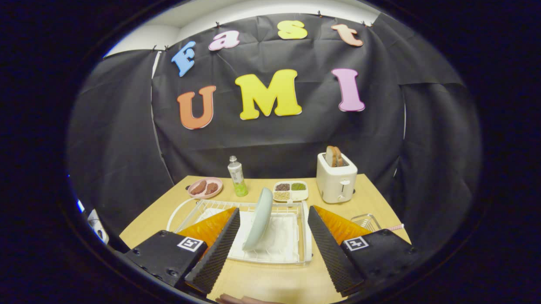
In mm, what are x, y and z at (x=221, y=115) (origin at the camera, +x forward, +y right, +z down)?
(781, -297, -250)

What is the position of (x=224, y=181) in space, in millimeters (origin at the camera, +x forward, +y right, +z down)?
(789, -275, 202)

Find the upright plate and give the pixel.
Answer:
[259, 219]

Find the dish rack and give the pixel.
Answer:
(304, 238)

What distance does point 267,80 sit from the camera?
69.5 cm

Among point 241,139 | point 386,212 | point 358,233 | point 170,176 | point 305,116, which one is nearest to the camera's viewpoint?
point 358,233

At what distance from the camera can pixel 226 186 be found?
0.728 meters

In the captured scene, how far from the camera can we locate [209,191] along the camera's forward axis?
64.0cm

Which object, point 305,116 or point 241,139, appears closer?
point 305,116

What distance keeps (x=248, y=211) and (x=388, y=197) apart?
103.4 cm

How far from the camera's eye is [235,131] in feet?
2.629

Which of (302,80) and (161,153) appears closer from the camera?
(302,80)

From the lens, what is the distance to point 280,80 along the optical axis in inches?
27.03

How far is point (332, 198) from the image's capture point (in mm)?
478

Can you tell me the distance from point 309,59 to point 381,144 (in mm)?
755

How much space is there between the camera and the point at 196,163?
89.1cm

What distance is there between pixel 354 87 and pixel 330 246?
87.3cm

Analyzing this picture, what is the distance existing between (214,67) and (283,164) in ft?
2.793

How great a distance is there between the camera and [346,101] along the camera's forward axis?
662 mm
